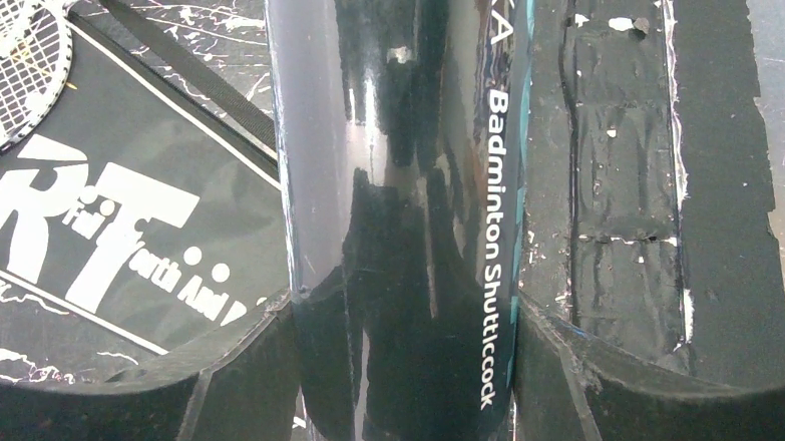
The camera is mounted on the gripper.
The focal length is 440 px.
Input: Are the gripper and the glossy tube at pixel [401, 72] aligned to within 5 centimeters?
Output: No.
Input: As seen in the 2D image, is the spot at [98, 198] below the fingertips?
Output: No.
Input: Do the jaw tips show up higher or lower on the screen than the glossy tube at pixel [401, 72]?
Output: Lower.
